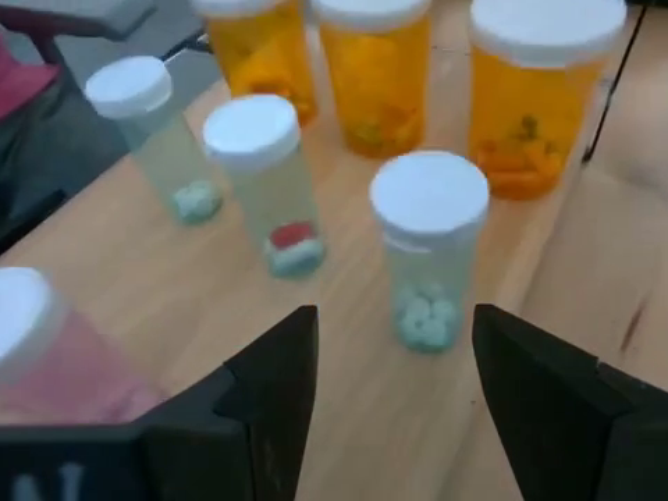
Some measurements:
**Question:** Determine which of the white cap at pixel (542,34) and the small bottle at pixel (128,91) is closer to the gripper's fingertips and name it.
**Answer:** the white cap

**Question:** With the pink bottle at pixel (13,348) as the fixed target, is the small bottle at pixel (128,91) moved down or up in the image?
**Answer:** down

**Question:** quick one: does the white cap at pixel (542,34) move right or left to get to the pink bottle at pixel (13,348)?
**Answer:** left

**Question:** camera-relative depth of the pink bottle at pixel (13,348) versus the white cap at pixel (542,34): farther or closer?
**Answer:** closer

